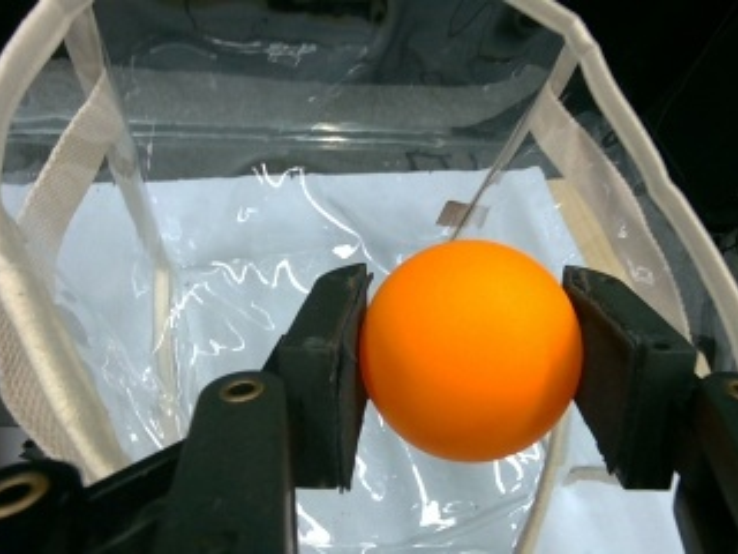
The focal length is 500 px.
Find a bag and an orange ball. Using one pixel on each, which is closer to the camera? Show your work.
Bag: at (294, 141), depth: about 32.9 cm
Orange ball: at (469, 338), depth: about 8.4 cm
Comparison: 8.4 < 32.9
Closer: orange ball
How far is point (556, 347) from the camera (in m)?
0.087
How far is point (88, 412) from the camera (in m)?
0.103
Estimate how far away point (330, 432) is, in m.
0.076
